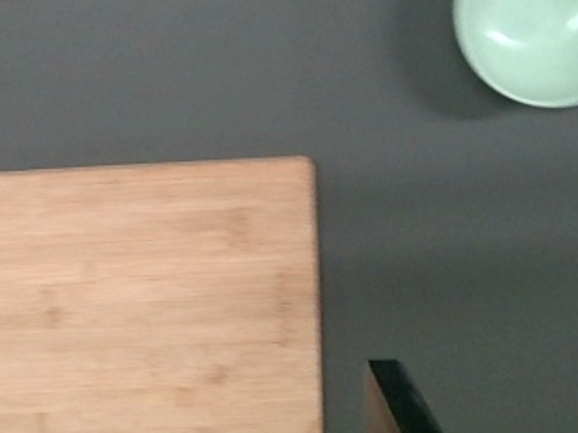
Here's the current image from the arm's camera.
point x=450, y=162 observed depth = 57.8 centimeters
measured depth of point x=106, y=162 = 55.6 centimeters
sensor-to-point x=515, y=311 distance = 61.9 centimeters
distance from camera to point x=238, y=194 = 55.9 centimeters
